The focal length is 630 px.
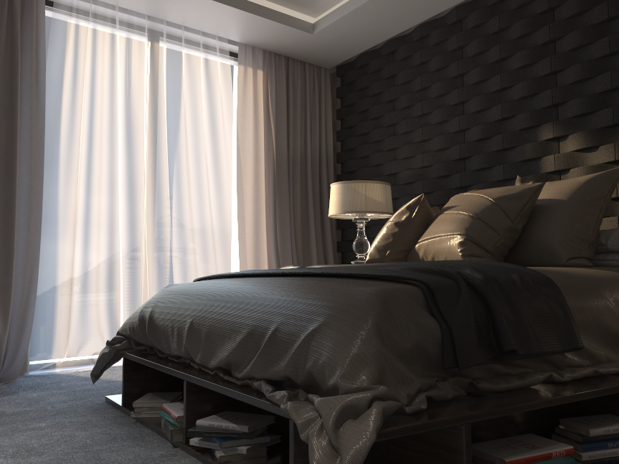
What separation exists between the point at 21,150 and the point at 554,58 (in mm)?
3317

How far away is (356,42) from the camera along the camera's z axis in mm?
5134

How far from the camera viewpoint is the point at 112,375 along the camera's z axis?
13.3 feet

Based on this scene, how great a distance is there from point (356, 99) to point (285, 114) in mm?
622

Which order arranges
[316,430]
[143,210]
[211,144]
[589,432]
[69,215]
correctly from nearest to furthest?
1. [316,430]
2. [589,432]
3. [69,215]
4. [143,210]
5. [211,144]

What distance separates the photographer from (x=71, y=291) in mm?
4343

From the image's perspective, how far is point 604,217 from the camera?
3.30 m

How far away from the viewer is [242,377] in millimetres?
1959

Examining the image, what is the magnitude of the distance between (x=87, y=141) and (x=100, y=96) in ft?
1.06

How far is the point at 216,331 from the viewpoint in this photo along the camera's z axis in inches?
85.6

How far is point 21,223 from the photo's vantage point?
4081 mm

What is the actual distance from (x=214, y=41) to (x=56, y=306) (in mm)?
2322

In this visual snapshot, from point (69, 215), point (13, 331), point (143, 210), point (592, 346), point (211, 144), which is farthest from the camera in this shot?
point (211, 144)

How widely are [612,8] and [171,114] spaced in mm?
3156

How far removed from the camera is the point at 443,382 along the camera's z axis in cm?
167

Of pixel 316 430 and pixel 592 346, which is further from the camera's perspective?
pixel 592 346

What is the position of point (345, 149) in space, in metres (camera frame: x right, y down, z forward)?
(0.32, -0.73, 5.55)

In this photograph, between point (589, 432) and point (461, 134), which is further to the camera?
point (461, 134)

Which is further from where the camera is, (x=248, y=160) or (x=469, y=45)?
(x=248, y=160)

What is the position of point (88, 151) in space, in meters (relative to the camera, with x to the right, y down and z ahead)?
(-1.49, -0.55, 4.47)

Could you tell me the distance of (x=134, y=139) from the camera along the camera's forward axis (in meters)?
4.61

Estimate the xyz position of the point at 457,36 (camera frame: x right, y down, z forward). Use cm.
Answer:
(104, -138, 432)

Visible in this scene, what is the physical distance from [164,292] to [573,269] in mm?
1771
